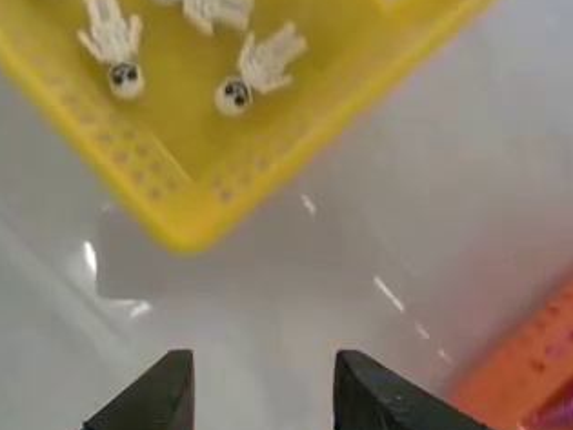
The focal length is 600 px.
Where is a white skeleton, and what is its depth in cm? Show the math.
Position in the image: (110, 40)
Endpoints: (83, 44), (139, 41)
Span in the image = sqrt((139 - 83)**2 + (44 - 41)**2) = 56 px
True span ~ 1.8 cm
Depth = focal length * true span / span in the image = 600 * 1.8 / 56 = 19.3 cm
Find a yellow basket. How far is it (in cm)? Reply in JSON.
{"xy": [191, 163], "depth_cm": 20.1}
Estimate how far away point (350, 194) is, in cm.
21.1
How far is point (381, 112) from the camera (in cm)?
20.6
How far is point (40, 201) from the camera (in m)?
0.211
